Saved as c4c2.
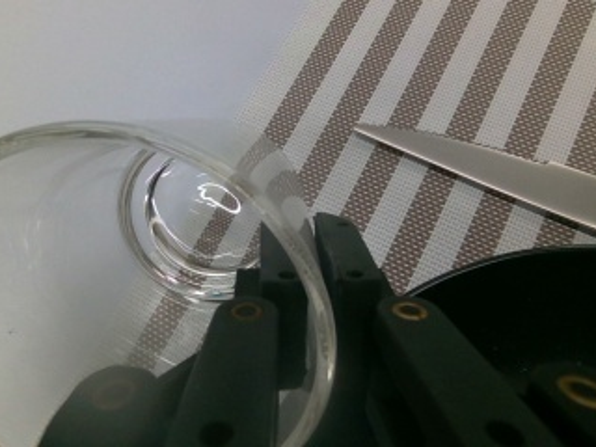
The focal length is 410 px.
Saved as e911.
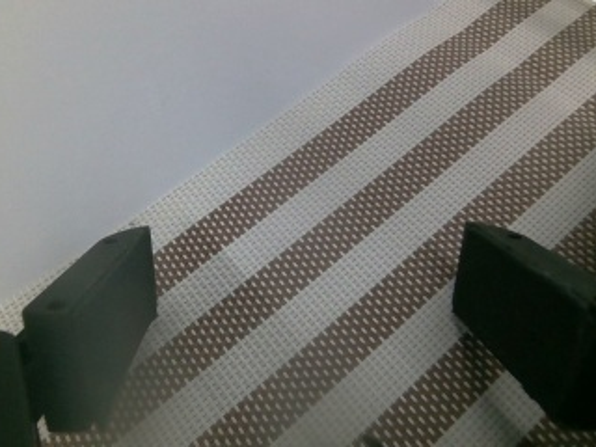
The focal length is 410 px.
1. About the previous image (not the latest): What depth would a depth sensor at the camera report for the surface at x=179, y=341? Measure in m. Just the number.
0.137
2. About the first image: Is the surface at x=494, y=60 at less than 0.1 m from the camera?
No.
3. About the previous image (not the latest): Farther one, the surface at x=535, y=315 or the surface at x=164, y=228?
surface at x=164, y=228
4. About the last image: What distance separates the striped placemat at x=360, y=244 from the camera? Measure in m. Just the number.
0.114
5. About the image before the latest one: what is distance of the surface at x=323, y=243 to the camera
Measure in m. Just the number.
0.095
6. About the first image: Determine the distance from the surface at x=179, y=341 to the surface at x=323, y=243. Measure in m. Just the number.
0.073
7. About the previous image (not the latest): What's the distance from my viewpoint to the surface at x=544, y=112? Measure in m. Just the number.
0.171
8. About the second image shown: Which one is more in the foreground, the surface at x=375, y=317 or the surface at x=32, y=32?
surface at x=375, y=317
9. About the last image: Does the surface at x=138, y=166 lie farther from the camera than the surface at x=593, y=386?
Yes.
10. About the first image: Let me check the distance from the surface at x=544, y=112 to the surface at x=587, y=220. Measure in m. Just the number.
0.047
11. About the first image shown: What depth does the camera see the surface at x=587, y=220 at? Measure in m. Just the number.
0.154
